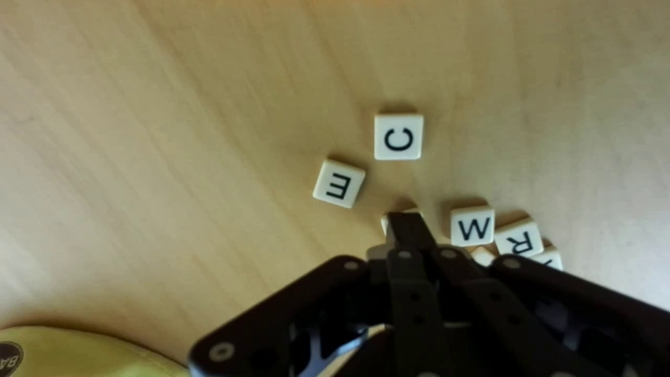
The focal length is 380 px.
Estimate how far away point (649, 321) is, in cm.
9.4
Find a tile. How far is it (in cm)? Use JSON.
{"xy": [341, 177], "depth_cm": 16.2}
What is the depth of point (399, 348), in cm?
7.7
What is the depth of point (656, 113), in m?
0.15
